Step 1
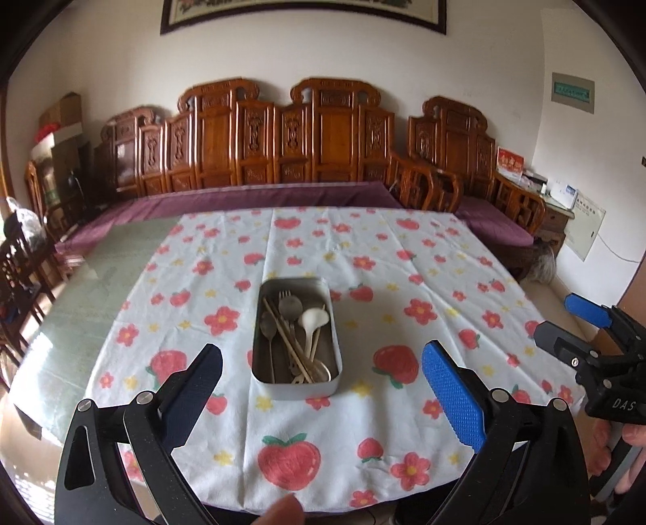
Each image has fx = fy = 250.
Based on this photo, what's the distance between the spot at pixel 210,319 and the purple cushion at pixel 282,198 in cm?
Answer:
Approximately 85.8 cm.
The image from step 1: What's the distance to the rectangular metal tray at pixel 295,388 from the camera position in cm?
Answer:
The camera is 29.5 cm from the rectangular metal tray at pixel 295,388.
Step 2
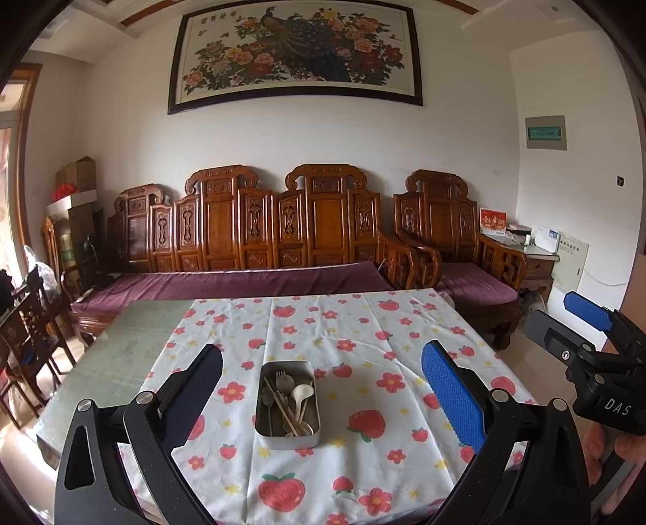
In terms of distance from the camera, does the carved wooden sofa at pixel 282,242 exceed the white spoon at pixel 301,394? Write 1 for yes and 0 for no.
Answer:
1
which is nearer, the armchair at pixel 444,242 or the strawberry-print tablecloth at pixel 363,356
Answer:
The strawberry-print tablecloth is nearer.
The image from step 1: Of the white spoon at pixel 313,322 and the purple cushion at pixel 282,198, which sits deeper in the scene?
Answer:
Looks like the purple cushion.
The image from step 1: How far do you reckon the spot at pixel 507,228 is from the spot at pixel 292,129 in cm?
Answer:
About 129.7 cm, straight-line.
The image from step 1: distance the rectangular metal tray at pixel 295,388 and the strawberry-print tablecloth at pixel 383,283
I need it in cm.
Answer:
It comes to 31.3 cm.
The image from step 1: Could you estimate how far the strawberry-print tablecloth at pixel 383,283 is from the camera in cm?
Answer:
The strawberry-print tablecloth at pixel 383,283 sits about 52.7 cm away.
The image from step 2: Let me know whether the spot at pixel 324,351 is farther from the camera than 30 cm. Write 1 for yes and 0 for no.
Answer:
1
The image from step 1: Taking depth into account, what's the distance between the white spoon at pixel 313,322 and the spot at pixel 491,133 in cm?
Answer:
I get 185.9 cm.
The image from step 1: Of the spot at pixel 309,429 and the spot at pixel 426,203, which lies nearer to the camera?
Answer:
The spot at pixel 309,429 is nearer the lens.
